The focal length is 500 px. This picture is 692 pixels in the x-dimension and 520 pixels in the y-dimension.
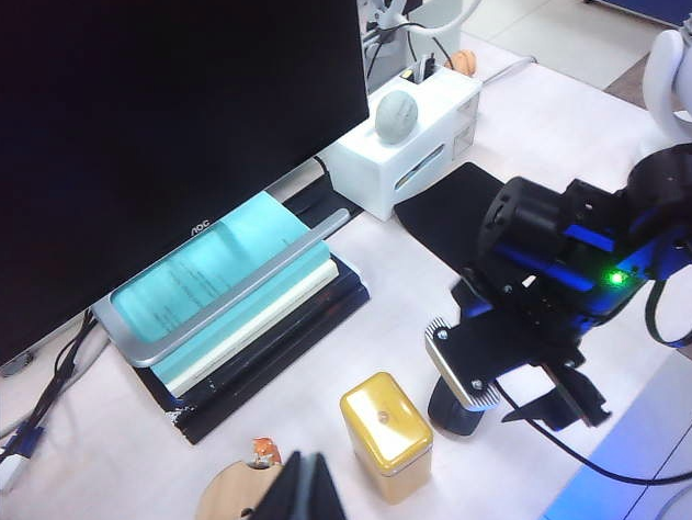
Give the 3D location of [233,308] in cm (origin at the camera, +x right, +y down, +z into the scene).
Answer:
(-13.6, 5.9, 60.1)

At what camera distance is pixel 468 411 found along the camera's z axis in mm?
560

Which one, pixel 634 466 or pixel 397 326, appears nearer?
pixel 397 326

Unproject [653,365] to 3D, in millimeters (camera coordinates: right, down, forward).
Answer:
(371, 128, 597)

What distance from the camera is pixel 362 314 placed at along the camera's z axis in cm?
68.5

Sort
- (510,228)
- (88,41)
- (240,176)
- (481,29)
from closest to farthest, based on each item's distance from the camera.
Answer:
(510,228), (88,41), (240,176), (481,29)

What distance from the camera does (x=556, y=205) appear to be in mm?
330

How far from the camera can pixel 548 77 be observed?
95.5 cm

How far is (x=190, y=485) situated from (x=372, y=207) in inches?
17.77

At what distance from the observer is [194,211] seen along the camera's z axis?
1.768 ft

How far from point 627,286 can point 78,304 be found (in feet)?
1.608

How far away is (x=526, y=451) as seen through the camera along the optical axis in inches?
21.84

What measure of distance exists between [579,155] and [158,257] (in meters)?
0.673

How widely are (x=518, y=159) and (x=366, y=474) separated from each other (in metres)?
0.556

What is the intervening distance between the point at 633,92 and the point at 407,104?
6.719ft

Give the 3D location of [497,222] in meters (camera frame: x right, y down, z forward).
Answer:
(0.108, -0.027, 0.353)

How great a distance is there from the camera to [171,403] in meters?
0.588

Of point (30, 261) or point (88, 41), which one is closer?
point (88, 41)

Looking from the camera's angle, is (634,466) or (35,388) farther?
(634,466)

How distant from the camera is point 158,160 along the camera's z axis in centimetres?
47.5

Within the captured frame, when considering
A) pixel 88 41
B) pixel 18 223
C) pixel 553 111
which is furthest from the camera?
pixel 553 111

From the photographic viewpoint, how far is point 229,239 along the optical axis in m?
0.658

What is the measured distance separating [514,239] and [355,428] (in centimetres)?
23.7
